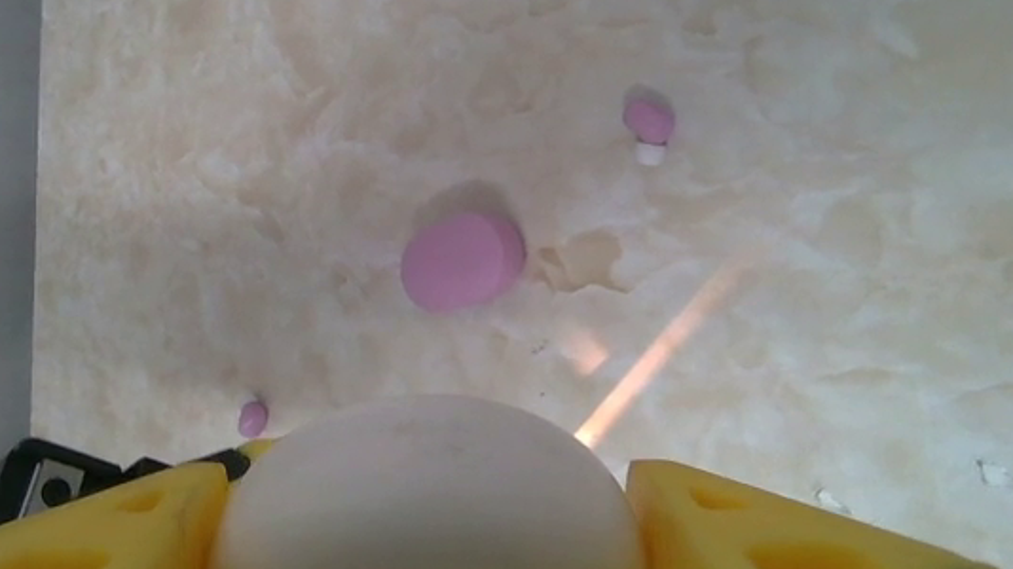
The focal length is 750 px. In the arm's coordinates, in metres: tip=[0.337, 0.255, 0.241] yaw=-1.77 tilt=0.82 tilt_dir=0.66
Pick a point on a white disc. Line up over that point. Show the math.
White disc: pixel (423, 495)
Going straight down, the gripper lands at: (428, 500)
Gap right in the image ~ 0.008 m
Gap up in the image ~ 0.006 m
Image right, in the arm's axes = (cos(yaw), sin(yaw)) = (cos(-1.77), sin(-1.77)) = (-0.198, -0.980)
Image up, in the arm's axes = (-sin(yaw), cos(yaw)) = (0.980, -0.198)
Move = gap right * image right + gap up * image up = 0.008 * (-0.198, -0.980) + 0.006 * (0.980, -0.198) = (0.004, -0.009) m
Goal = tip + move = (0.337, 0.255) + (0.004, -0.009) = (0.341, 0.246) m
Length of the move = sqrt(0.004**2 + (-0.009)**2) = 0.010 m
Lined up to begin with (within 0.02 m)? 0.010 < 0.02, so yes
